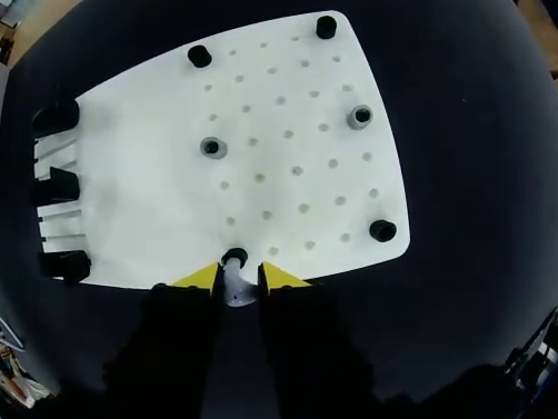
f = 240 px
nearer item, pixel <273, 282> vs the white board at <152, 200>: pixel <273, 282>
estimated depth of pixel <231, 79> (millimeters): 120
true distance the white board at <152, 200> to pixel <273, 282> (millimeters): 90
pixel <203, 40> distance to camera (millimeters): 117
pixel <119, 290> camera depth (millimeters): 143
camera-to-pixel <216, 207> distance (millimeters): 127
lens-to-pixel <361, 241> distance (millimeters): 124
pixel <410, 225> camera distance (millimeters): 127
